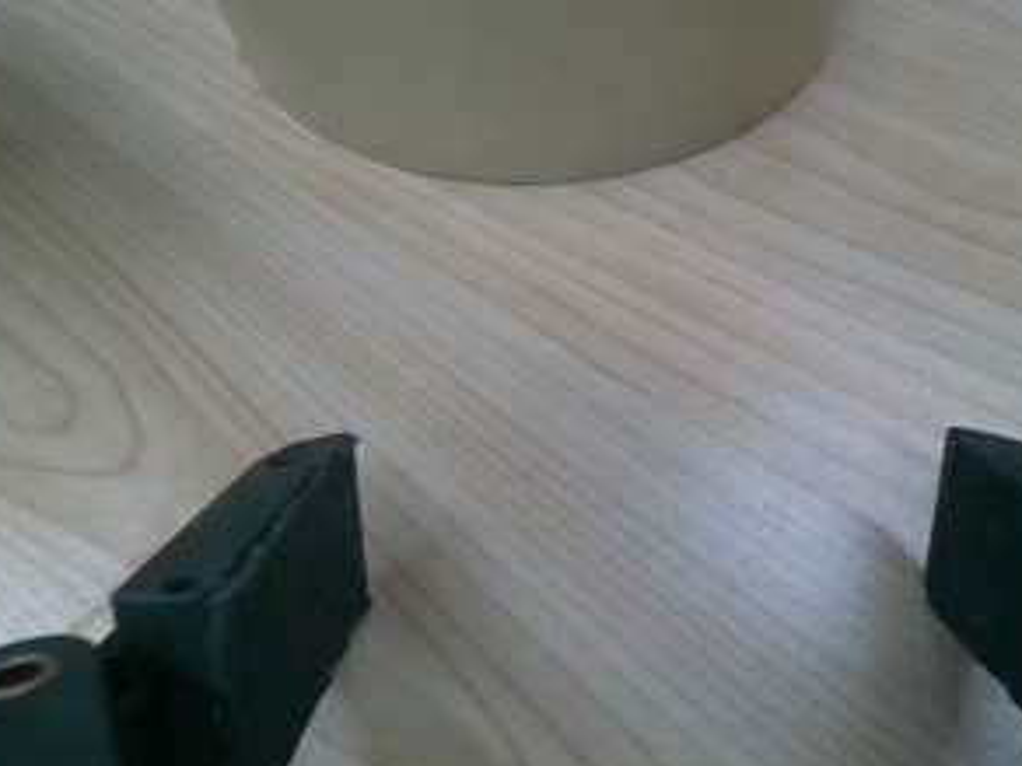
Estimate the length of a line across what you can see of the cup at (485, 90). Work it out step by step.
Actual size ≈ 9.9 cm
Opposite edges: (271, 90), (792, 90)
Apparent size = 792 − 271 = 521 px
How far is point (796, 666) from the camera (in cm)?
9.8
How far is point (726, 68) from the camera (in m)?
0.13
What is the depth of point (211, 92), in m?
0.15
